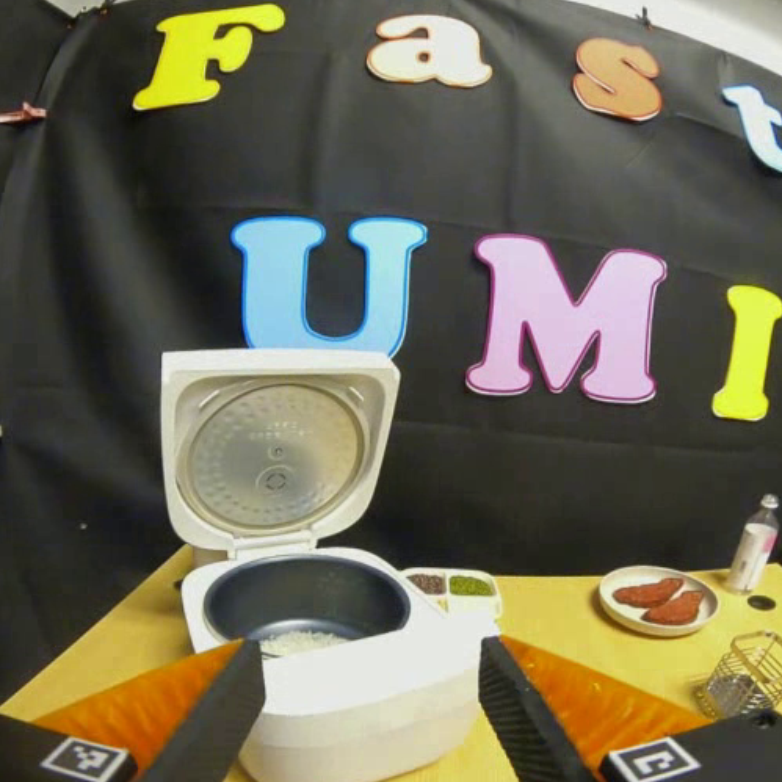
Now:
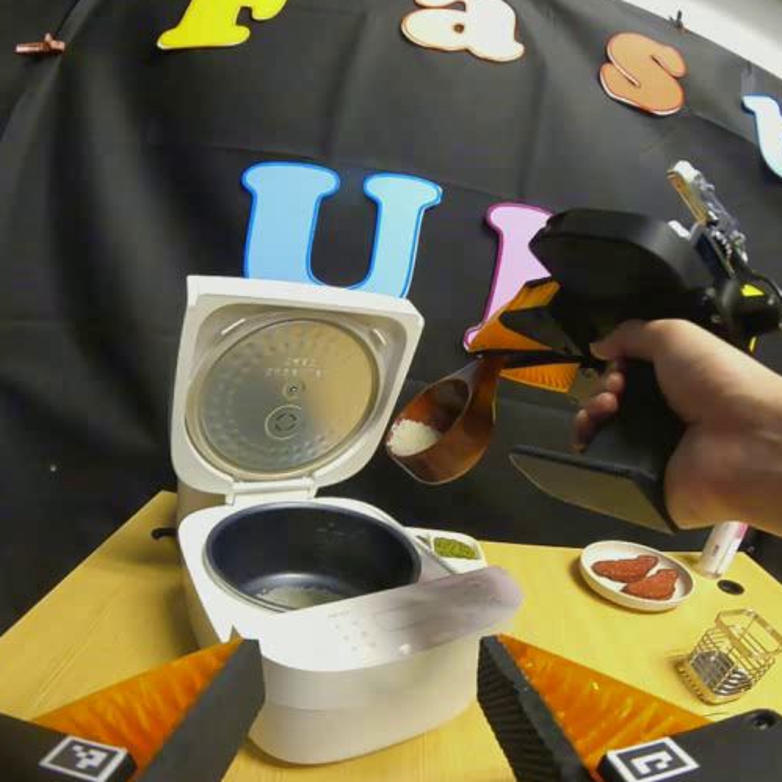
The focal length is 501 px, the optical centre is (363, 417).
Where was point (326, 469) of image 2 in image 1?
[324, 521]
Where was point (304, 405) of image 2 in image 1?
[292, 464]
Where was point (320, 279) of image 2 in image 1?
[314, 333]
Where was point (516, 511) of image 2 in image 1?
[534, 542]
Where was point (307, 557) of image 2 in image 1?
[307, 604]
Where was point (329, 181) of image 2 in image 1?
[315, 231]
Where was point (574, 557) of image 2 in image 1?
[594, 586]
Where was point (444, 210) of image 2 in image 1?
[431, 249]
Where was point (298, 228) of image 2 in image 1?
[290, 282]
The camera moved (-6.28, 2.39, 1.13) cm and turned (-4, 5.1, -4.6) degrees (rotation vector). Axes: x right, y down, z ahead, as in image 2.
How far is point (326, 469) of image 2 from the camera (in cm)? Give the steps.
Same point in image 1: (324, 521)
Lens distortion: too large to triangulate
Depth ≈ 54.9 cm
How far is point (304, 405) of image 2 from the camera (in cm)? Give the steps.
Same point in image 1: (292, 464)
Lens distortion: small
With the camera's turn undone = (292, 464) rotated by (4, -5.1, 4.6) degrees = (244, 422)
Parallax in x = 244 - 304 = -60 px
Pixels from centre = 244 - 363 = -119 px
Depth = (focal length · move right - pixels from centre · move ahead) / parallax = (501 · (-6.28) - (-119) · 1.13) / (-60) = (-3146.28 - (-134.47)) / (-60) = -3011.81 / (-60) = 50.2 cm
